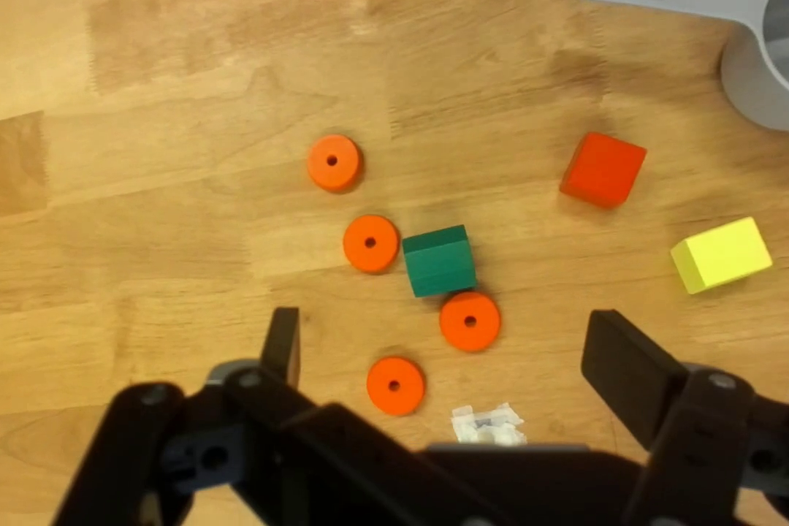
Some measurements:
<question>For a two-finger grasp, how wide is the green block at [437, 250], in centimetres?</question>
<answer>~3.7cm.</answer>
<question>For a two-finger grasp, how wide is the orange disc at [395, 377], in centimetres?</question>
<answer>~3.7cm.</answer>
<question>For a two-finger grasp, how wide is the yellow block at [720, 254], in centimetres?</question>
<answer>~2.9cm.</answer>
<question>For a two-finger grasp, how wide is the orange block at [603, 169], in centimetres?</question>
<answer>~3.4cm.</answer>
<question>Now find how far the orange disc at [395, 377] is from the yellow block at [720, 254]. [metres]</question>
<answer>~0.192m.</answer>
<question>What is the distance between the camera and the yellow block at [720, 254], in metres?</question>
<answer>~0.286m.</answer>
